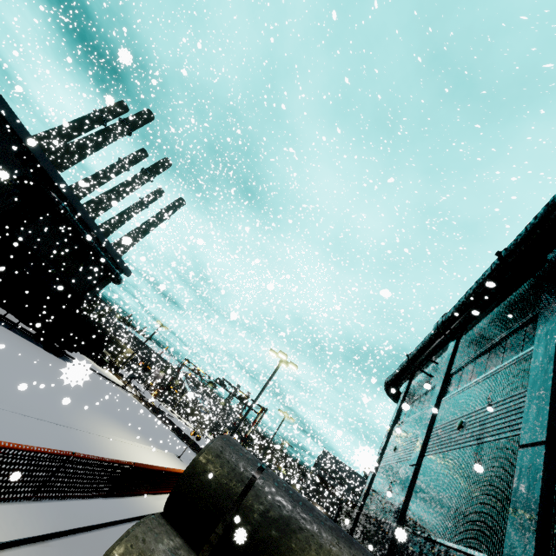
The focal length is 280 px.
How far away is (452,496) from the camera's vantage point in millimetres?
9008

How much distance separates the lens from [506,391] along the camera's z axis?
9062mm

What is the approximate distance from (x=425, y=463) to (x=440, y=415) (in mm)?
2304

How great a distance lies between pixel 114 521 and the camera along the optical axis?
322 inches

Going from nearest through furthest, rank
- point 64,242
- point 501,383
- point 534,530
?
point 534,530 → point 501,383 → point 64,242

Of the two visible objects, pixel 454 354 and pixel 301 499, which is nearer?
pixel 301 499

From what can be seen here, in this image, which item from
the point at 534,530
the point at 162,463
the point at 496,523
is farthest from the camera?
the point at 162,463

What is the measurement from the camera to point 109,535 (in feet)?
25.2

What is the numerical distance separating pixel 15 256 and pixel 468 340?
35.6 m

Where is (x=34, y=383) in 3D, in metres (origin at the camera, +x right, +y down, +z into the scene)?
(-10.99, 4.76, 12.54)

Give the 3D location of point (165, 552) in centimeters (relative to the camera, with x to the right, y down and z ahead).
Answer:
(-187, 457, 462)

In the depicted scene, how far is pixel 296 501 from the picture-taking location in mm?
5789

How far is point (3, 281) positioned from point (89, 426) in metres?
13.9

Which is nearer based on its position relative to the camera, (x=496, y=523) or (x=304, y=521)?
(x=304, y=521)

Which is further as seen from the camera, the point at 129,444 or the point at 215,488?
the point at 129,444

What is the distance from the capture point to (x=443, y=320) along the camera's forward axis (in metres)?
14.0

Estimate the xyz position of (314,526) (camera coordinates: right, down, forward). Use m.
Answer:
(0.72, 4.85, 5.42)

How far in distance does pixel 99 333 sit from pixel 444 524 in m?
29.7

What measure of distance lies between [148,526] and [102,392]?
84.4 ft

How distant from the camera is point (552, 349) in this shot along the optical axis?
7.50 meters

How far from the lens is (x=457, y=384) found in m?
13.6

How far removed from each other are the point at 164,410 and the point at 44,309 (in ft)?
125

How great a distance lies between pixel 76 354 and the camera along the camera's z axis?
32.0 m
